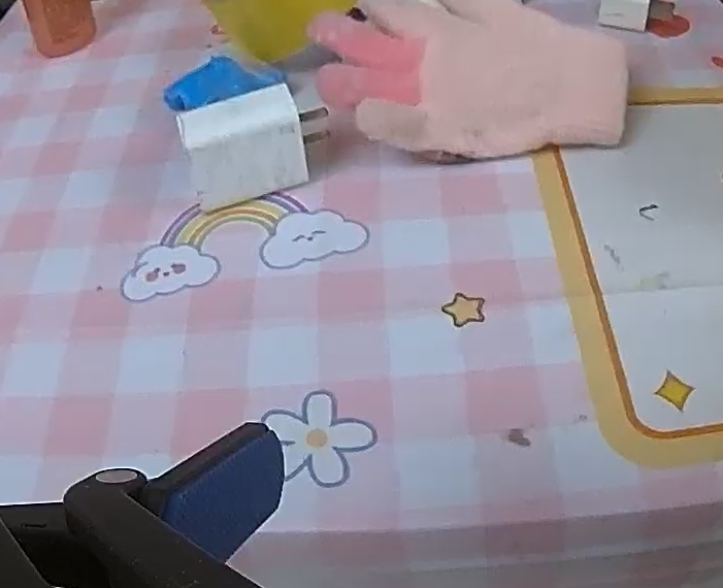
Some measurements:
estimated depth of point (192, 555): 8 cm
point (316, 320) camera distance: 29 cm
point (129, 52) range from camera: 44 cm
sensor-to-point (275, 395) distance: 27 cm
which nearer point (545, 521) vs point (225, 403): point (545, 521)
